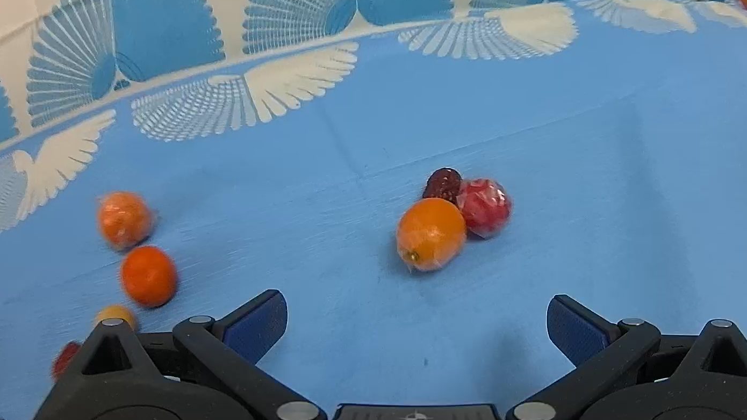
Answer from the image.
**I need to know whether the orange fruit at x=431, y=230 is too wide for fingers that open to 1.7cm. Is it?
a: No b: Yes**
b

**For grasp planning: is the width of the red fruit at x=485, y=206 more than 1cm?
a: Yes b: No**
a

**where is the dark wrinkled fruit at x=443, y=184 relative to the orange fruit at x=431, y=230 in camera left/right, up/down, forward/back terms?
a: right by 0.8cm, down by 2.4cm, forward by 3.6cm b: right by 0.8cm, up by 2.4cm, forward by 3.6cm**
b

